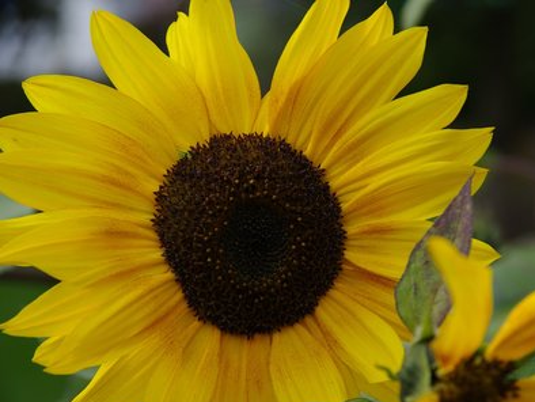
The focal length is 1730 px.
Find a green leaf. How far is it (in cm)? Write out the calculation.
Position in the image: (424, 273)
Endpoints: (410, 330), (469, 181)
Size in pixels = sqrt((469 - 410)^2 + (330 - 181)^2) = 160 px
Physical size ≈ 5.0 cm
Distance from the camera = focal length * physical size / size in pixels = 1730 * 5.0 / 160 = 54.1 cm
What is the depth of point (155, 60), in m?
0.632
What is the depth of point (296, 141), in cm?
66.9
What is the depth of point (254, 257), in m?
0.675
